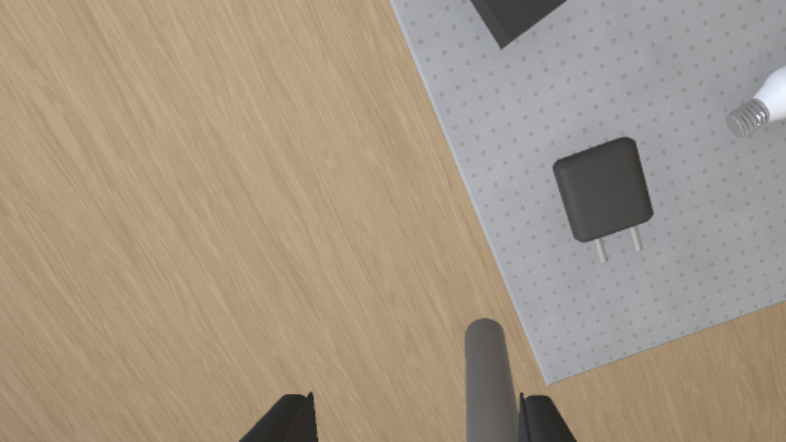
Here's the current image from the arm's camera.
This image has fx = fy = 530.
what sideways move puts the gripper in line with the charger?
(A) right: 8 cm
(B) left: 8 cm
(A) right: 8 cm
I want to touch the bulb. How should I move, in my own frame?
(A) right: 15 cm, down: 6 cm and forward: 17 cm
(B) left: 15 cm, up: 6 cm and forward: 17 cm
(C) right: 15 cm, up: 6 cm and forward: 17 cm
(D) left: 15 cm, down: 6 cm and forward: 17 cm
(C) right: 15 cm, up: 6 cm and forward: 17 cm
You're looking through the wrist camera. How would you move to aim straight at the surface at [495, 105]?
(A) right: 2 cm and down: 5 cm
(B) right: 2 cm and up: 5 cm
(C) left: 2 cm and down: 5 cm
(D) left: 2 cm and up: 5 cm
(B) right: 2 cm and up: 5 cm
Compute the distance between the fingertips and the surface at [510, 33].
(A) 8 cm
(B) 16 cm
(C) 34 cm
(B) 16 cm
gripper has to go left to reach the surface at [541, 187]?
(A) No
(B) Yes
(A) No
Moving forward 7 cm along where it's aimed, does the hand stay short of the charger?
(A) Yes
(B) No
(A) Yes
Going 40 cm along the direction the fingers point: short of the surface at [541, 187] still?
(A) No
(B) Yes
(A) No
